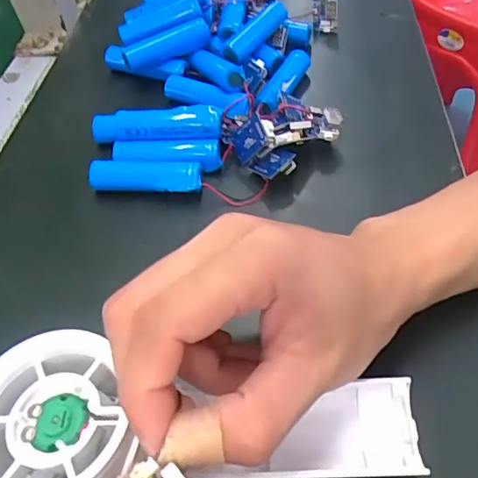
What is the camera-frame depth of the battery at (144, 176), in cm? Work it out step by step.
Edges: (88, 175), (201, 177)
True size across the view ≈ 6.9 cm
Apparent size = sqrt((201 - 88)^2 + (177 - 175)^2) = 113 px
Focal length ≈ 510 px
Distance from the camera = focal length * true size / apparent size = 510 * 6.9 / 113 = 31.1 cm
